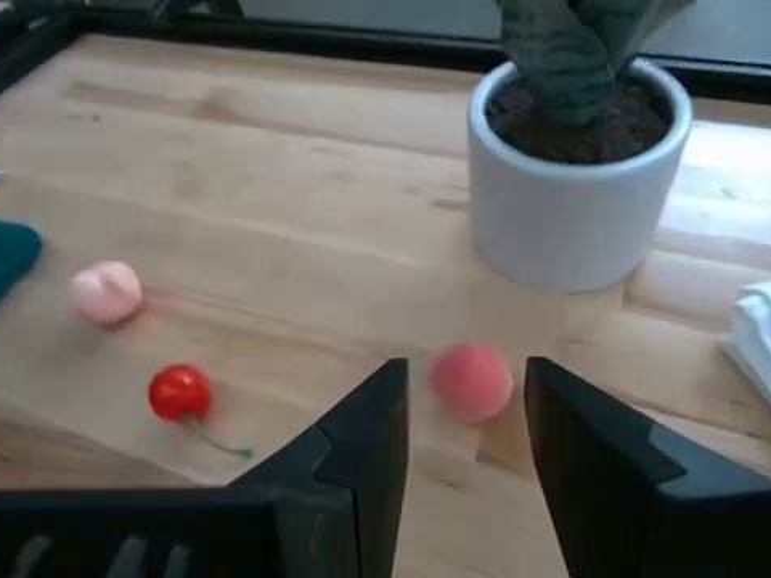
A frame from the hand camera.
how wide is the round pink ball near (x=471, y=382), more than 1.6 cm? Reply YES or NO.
YES

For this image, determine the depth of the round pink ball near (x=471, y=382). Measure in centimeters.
20.3

